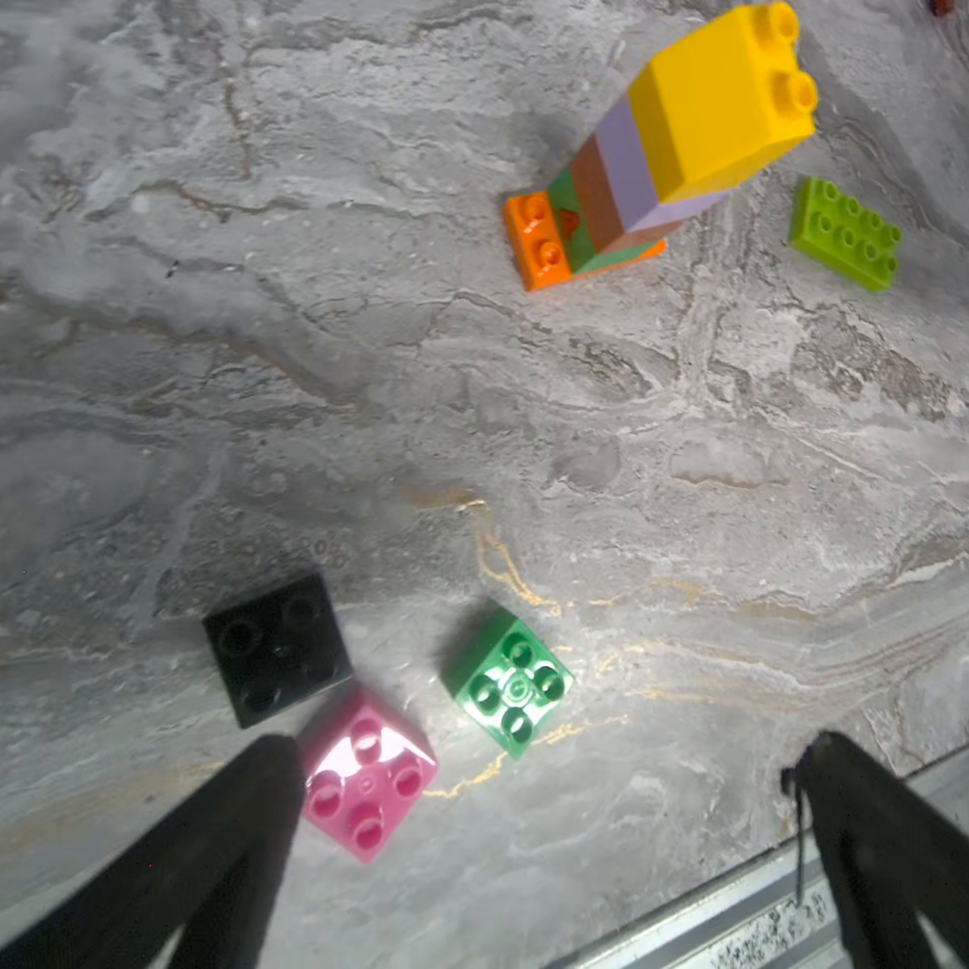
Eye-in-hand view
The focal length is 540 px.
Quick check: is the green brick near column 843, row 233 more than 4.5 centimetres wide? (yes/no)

no

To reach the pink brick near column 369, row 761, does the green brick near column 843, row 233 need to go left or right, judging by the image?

left

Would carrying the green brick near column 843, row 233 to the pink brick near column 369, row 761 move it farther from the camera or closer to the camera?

closer

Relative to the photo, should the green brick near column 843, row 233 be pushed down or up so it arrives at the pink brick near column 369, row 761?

down

